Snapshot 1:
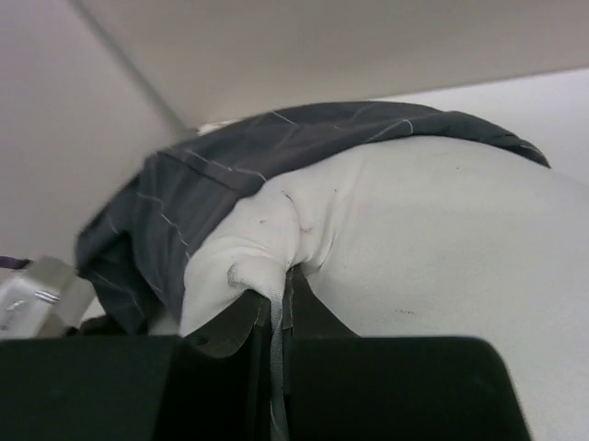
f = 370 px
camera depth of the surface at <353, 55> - 24 in
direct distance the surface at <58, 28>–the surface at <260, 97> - 17 in
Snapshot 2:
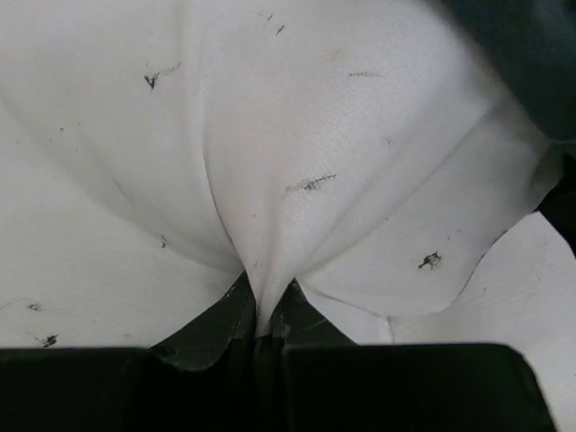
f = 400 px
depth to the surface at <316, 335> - 3 in
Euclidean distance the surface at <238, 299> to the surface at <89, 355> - 3 in
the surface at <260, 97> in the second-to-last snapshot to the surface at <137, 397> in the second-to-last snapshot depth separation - 29 in
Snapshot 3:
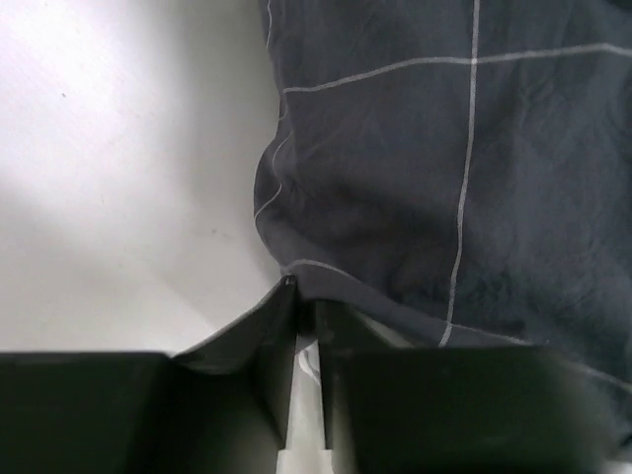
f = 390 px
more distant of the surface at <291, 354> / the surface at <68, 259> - the surface at <68, 259>
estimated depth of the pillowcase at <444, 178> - 5 in
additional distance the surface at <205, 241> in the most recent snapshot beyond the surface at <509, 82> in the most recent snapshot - 4 in
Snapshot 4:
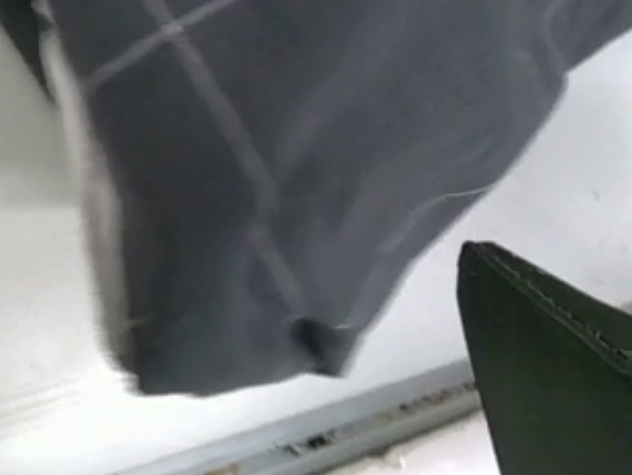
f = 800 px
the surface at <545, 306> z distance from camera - 4 in
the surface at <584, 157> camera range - 20 in
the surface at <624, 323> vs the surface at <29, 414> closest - the surface at <624, 323>
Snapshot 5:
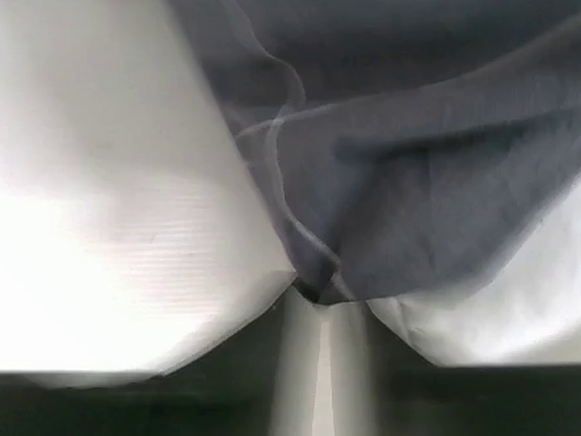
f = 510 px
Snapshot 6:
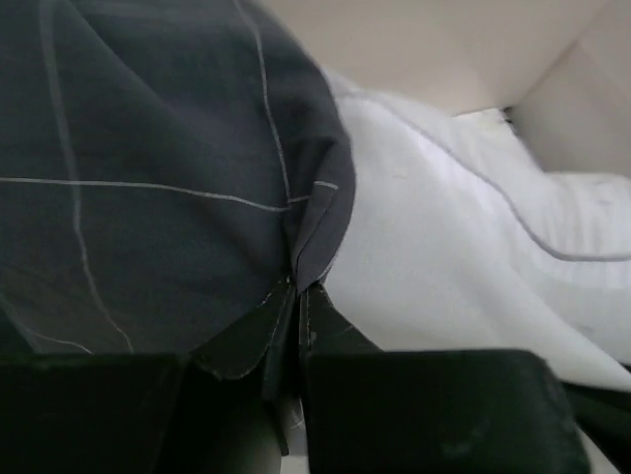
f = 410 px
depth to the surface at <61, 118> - 7 in
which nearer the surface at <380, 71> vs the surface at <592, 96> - the surface at <380, 71>
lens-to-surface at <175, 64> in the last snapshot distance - 7 in
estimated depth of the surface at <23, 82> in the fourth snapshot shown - 12 in
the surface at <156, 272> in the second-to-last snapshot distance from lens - 10 in
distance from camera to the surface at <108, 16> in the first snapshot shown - 28 in
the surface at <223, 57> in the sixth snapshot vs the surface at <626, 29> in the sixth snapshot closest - the surface at <223, 57> in the sixth snapshot
